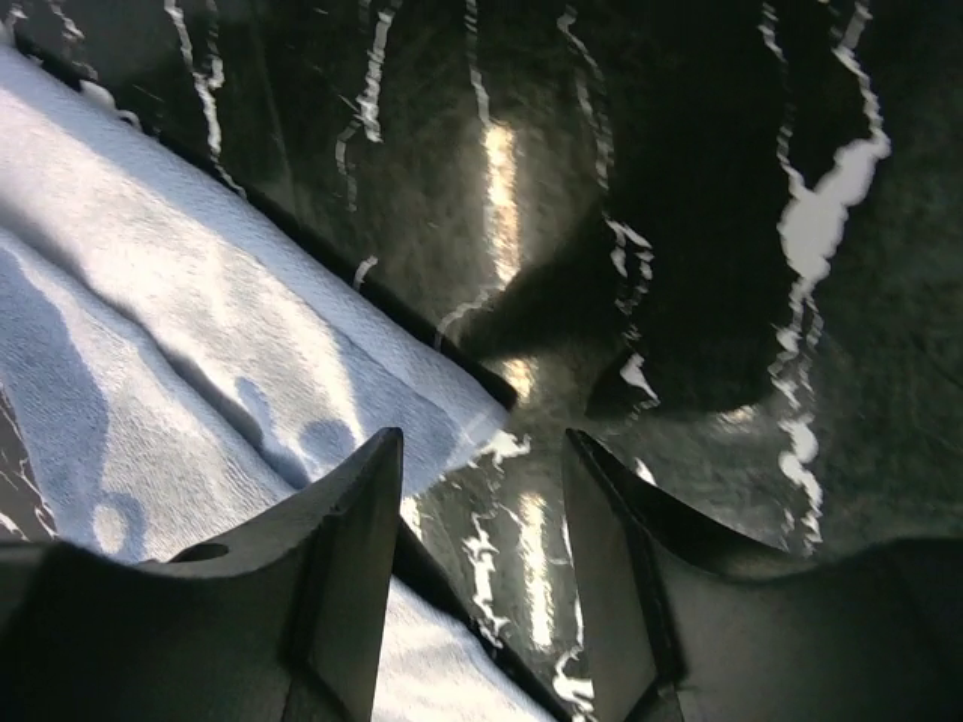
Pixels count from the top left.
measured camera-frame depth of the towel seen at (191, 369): 199mm
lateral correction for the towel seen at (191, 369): left
